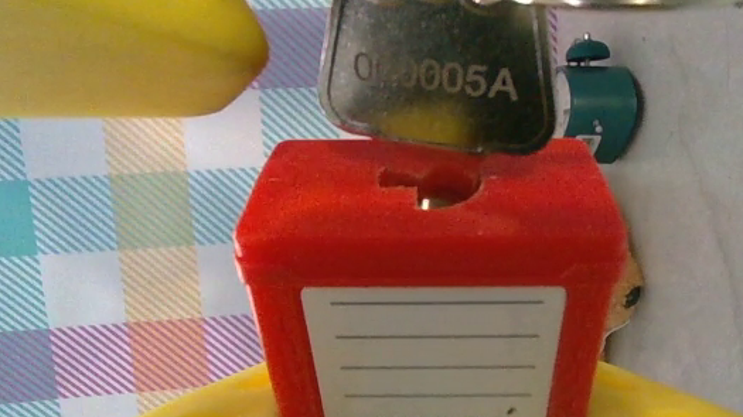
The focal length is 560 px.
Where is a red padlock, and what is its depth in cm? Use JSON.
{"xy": [430, 284], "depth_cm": 5.5}
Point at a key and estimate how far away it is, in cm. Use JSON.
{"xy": [433, 65], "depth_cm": 6.0}
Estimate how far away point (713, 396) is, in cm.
35.6
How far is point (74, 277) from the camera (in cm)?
63.7
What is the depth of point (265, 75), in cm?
62.7
